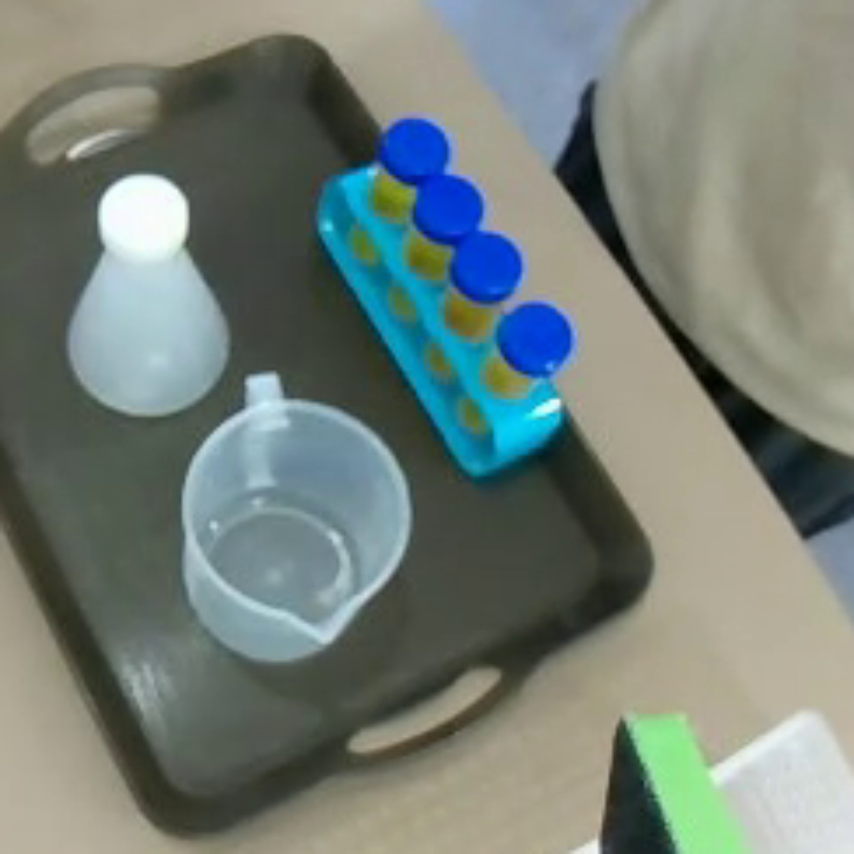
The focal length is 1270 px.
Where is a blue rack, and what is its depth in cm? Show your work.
Pixel: (393, 292)
Endpoints: (350, 172), (524, 455)
Size in pixels = sqrt((524 - 350)^2 + (455 - 172)^2) = 332 px
True size: about 17.6 cm
Depth = focal length * true size / size in pixels = 1270 * 17.6 / 332 = 67.3 cm
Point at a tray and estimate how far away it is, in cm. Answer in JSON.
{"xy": [533, 554], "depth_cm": 64.2}
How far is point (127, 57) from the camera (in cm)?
76.1
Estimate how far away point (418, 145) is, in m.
0.608
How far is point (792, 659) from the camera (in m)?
0.630
